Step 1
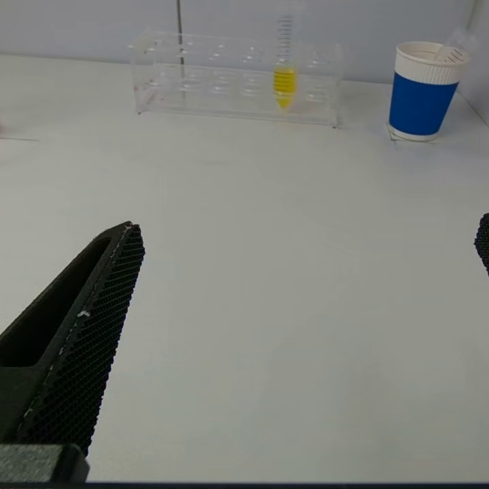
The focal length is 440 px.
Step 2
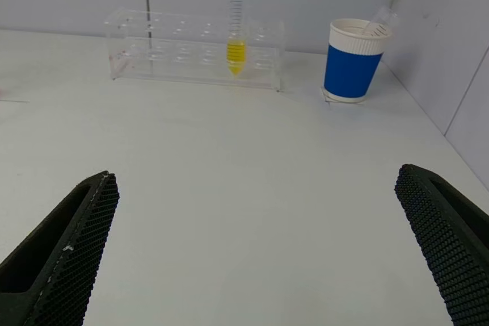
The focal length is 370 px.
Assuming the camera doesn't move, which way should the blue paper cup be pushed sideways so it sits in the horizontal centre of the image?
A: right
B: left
B
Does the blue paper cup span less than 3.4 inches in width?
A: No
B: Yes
B
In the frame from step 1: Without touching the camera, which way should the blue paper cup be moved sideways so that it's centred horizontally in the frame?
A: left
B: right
A
